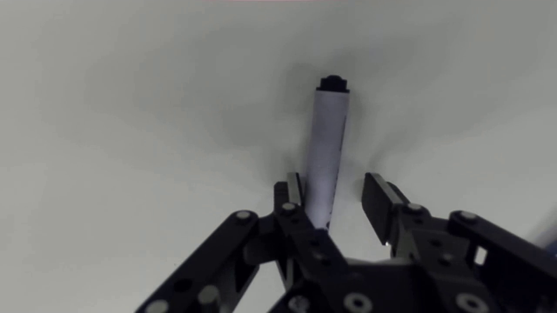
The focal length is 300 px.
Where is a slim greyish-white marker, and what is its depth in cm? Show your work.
Position in the image: (331, 92)
Opposite edges: (309, 149), (340, 153)
Size in pixels = sqrt((340 - 309)^2 + (153 - 149)^2) = 31 px
True size ≈ 1.6 cm
Depth = focal length * true size / size in pixels = 300 * 1.6 / 31 = 15.5 cm
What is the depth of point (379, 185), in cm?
14.4
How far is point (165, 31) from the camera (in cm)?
15.5
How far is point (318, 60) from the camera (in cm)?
15.5
